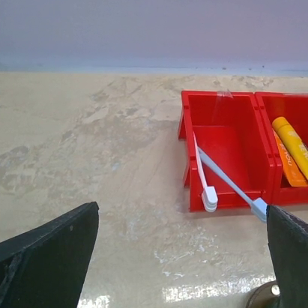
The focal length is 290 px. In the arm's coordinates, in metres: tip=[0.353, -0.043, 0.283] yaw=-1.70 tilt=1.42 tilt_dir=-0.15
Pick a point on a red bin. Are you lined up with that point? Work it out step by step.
Red bin: at (226, 200)
Spot straight below the gripper: (162, 296)
Error right in the picture ≈ 0.082 m
Error up in the picture ≈ 0.121 m
Picture right, in the arm's axes = (cos(yaw), sin(yaw)) = (cos(-1.70), sin(-1.70)) = (-0.129, -0.992)
Picture up, in the arm's axes = (-sin(yaw), cos(yaw)) = (0.992, -0.129)
Move = error right × picture right + error up × picture up = 0.082 × (-0.129, -0.992) + 0.121 × (0.992, -0.129) = (0.109, -0.097) m
New position = tip + move = (0.353, -0.043) + (0.109, -0.097) = (0.462, -0.140) m
Distance to move = √(0.109² + (-0.097)²) = 0.146 m
Lined up (within 0.02 m)? 0.146 ≥ 0.02, so no
